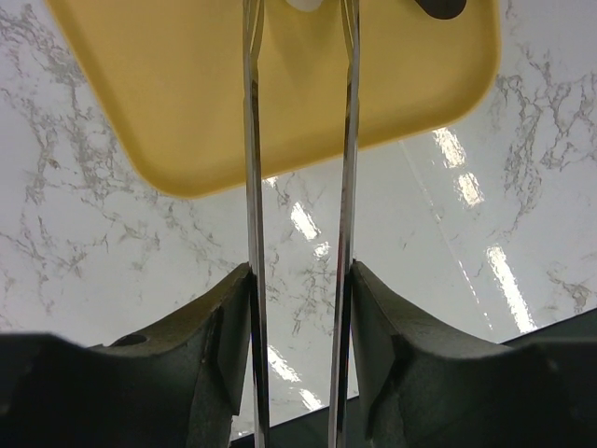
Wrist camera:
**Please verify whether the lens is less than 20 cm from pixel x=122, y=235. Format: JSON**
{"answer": false}

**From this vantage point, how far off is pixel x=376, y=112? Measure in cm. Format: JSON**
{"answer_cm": 21.8}

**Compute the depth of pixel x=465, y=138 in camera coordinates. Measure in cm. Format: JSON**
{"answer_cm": 22.6}

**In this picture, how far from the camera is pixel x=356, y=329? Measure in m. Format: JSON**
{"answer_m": 0.120}

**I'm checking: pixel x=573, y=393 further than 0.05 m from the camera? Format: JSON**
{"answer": false}

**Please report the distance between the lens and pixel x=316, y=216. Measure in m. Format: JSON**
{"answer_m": 0.253}

